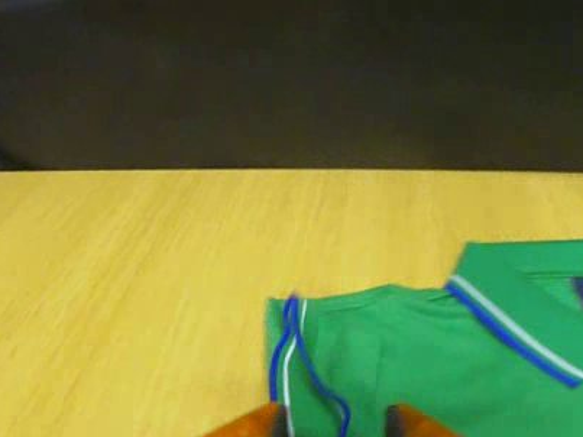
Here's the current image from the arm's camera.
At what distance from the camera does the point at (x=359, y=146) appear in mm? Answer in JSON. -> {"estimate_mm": 329}
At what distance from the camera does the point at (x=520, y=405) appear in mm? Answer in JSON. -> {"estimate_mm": 184}
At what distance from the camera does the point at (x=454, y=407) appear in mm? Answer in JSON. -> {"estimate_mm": 191}
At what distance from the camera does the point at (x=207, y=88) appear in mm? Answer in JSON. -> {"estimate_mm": 307}
